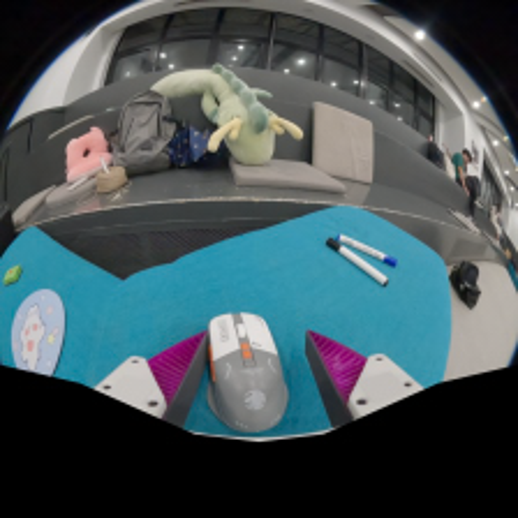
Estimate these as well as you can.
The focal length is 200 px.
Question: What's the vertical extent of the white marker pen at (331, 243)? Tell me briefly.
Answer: Its top is 0.015 meters up.

